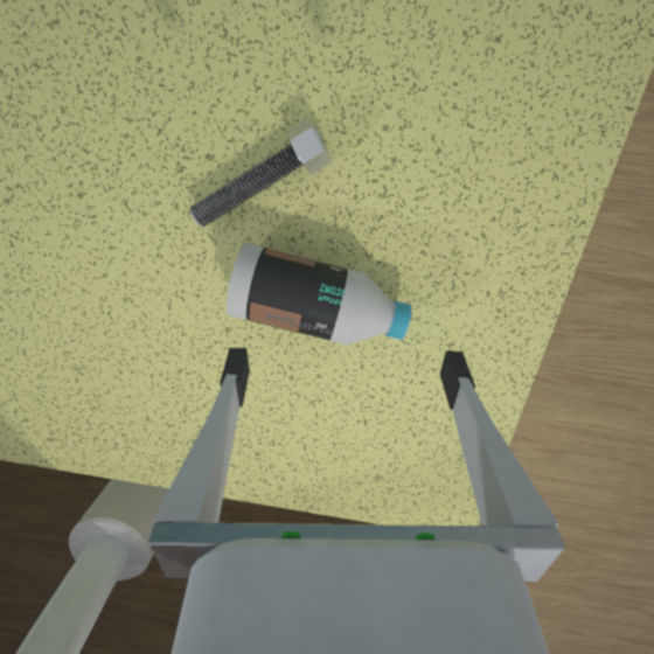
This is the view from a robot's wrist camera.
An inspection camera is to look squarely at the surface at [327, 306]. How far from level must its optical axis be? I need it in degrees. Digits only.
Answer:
79
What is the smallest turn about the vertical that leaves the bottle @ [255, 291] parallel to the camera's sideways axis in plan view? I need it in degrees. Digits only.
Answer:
14
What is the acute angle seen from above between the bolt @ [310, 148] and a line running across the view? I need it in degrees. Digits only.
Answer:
29
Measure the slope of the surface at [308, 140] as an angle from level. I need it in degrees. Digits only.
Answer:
0
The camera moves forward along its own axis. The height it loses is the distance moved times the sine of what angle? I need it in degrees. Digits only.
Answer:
70
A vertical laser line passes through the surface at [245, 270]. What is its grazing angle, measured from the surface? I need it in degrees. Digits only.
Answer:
58
